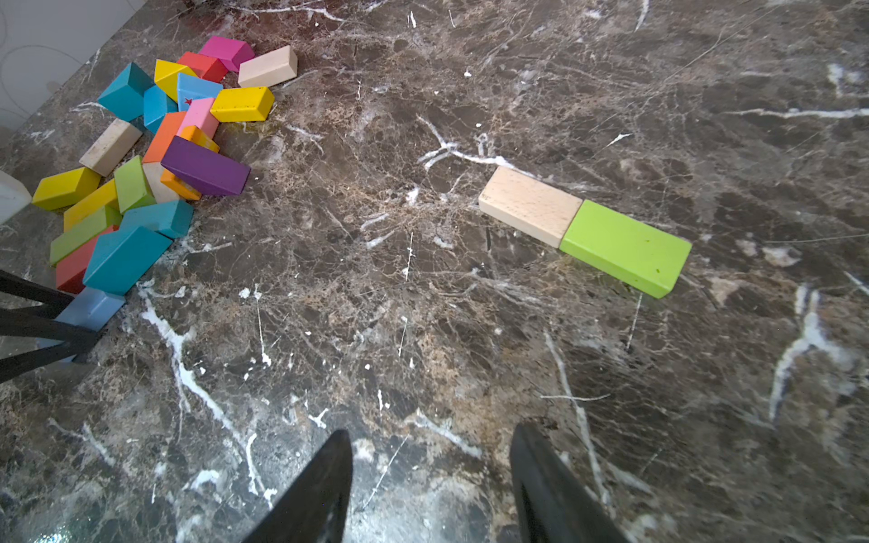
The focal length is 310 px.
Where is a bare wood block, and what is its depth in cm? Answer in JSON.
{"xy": [520, 200], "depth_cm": 19.7}
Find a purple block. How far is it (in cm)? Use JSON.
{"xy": [209, 170], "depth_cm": 26.6}
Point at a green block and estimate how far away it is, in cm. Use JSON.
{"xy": [629, 250], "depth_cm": 17.1}
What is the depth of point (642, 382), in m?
0.161
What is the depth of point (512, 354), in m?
0.179
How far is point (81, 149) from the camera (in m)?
0.363
